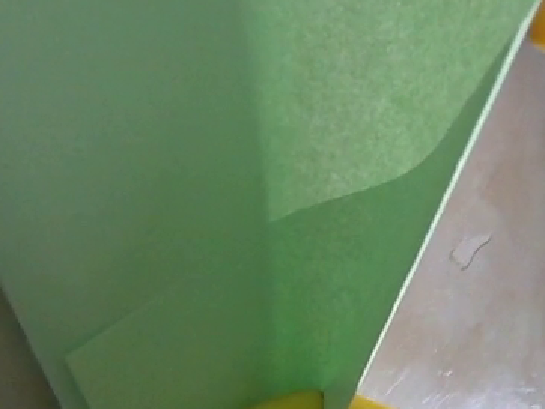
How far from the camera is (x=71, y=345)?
7.4 cm

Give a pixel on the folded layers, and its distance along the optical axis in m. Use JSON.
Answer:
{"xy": [300, 68], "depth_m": 0.084}

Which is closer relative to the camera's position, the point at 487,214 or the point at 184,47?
the point at 184,47

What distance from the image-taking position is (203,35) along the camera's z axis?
7.8 centimetres

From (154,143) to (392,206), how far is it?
34 mm

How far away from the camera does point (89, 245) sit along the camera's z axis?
7.4cm

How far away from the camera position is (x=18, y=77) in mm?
66

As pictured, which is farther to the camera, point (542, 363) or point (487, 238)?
point (542, 363)

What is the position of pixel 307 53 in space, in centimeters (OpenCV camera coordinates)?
(0.5, -2.1, 8.4)

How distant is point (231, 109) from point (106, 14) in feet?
0.07

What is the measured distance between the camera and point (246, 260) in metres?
0.09

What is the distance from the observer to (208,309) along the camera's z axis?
0.08m

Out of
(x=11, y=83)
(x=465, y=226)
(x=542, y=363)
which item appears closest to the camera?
(x=11, y=83)

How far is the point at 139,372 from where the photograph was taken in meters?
0.08

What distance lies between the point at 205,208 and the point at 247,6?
28 millimetres

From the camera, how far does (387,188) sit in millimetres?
85

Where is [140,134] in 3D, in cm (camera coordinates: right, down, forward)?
(-1.6, -0.9, 7.5)
